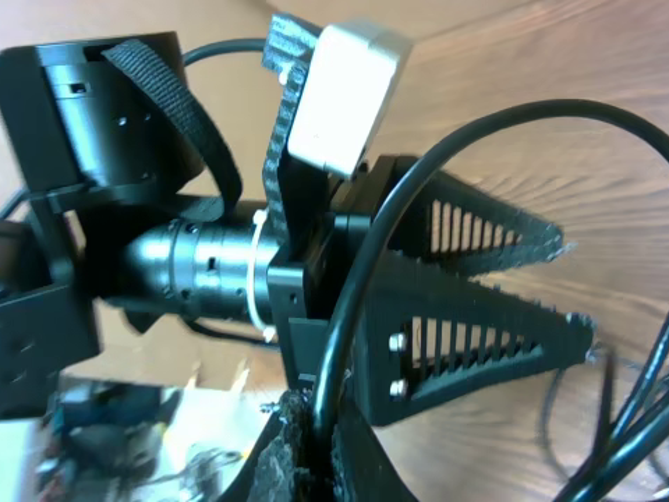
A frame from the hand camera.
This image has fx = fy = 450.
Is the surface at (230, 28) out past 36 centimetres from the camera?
Yes.
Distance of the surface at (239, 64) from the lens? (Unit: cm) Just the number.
89.7
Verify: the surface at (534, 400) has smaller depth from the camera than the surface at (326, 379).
No.
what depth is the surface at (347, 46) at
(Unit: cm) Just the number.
12.9
